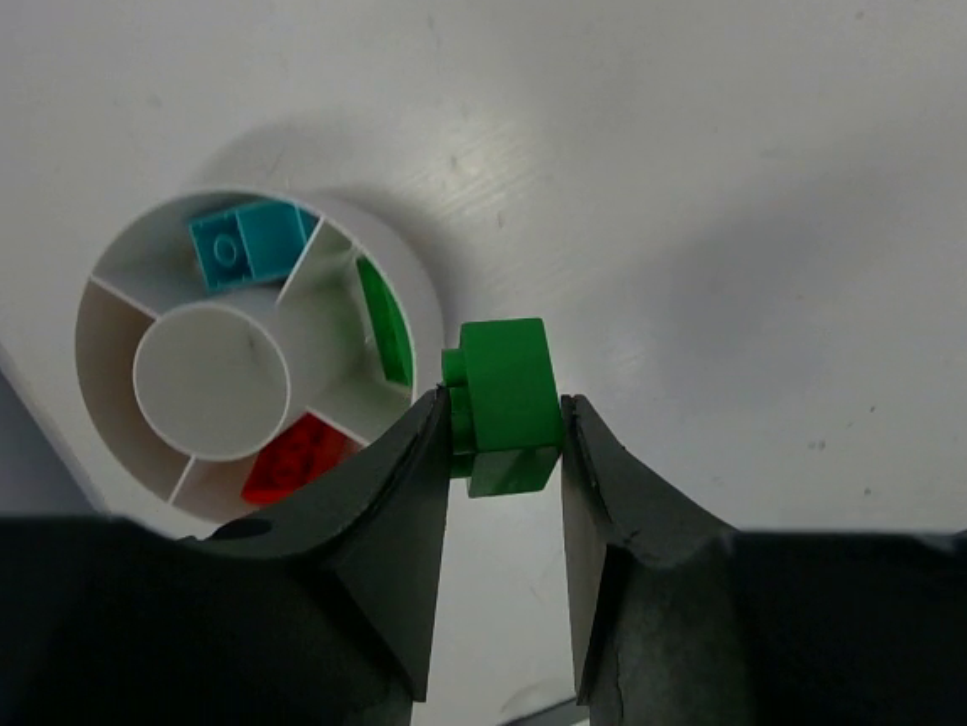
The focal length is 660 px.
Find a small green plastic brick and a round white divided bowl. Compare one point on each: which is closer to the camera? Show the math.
Small green plastic brick: at (506, 395), depth ≈ 14.2 cm
Round white divided bowl: at (167, 219), depth ≈ 27.9 cm
Compare the depths: 14.2 < 27.9
Answer: small green plastic brick
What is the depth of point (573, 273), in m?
0.352
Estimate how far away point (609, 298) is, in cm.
35.4
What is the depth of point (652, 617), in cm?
4.9
